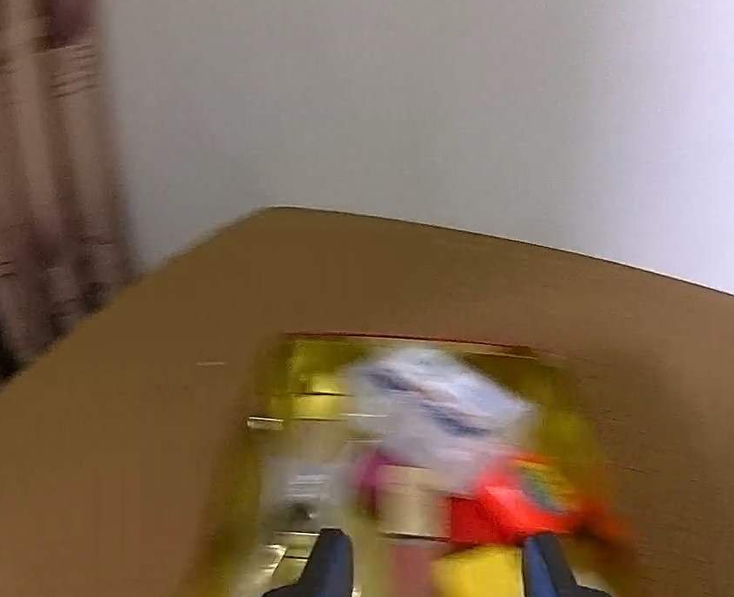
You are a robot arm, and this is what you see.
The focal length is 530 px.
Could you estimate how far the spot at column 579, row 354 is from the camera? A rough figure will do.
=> From where the picture was taken, the spot at column 579, row 354 is about 428 millimeters away.
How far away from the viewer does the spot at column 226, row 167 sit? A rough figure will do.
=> In this image, the depth of the spot at column 226, row 167 is roughly 779 millimeters.
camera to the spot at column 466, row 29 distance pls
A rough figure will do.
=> The spot at column 466, row 29 appears at a camera distance of 552 millimeters.
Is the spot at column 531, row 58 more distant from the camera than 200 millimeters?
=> Yes
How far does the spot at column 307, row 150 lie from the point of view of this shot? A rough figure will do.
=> The camera sees the spot at column 307, row 150 at a depth of 711 millimeters.
